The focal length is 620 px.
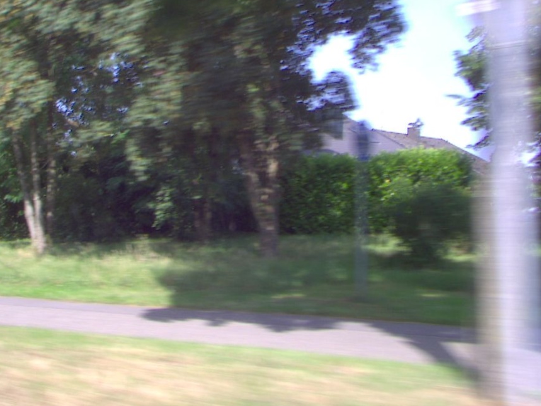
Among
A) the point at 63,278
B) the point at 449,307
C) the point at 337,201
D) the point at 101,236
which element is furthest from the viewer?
the point at 337,201

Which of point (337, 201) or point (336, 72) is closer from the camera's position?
point (336, 72)

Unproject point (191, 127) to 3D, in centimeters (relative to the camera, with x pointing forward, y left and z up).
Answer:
(932, 121, 111)

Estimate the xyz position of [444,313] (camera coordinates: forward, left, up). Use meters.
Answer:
(8.60, -2.23, -1.40)

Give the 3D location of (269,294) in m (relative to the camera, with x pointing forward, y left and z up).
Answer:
(9.97, 0.04, -1.39)

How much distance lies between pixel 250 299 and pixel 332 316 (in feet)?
4.90

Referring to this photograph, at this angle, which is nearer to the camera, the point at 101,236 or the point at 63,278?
the point at 63,278

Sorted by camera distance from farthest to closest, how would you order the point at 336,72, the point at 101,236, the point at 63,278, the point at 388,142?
the point at 388,142 > the point at 101,236 > the point at 63,278 > the point at 336,72

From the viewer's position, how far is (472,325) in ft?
26.9

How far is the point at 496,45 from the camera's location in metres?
3.78

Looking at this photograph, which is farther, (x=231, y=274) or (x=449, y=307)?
(x=231, y=274)

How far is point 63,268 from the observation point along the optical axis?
1290 centimetres

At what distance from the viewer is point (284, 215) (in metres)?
25.0

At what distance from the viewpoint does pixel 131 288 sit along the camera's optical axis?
1071cm

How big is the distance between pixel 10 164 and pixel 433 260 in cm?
1685

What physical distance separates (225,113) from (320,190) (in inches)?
652

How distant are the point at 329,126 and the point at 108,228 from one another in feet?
51.6

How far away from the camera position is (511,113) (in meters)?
3.67

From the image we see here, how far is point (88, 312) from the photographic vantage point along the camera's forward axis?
8.72 m

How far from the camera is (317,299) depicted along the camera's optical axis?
958cm

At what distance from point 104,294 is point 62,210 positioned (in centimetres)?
1215

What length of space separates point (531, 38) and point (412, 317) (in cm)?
537

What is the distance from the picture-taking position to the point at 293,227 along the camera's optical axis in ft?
81.4
